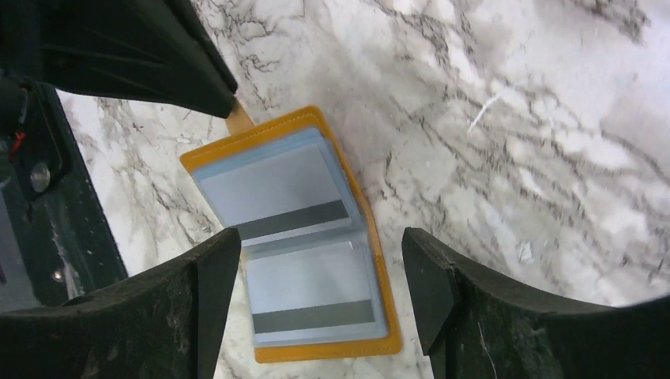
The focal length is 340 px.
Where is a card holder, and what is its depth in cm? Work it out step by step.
Pixel: (272, 177)
Edge pixels: (254, 128), (340, 357)
Apparent size = √((340 − 254)² + (357 − 128)²) = 245 px
Physical size ≈ 15.0 cm
Distance = focal length × physical size / apparent size = 340 × 15.0 / 245 = 20.8 cm
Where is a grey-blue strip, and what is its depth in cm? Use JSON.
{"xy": [345, 313], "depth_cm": 20.8}
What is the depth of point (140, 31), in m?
0.137
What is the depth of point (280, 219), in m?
0.211
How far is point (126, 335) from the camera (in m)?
0.067
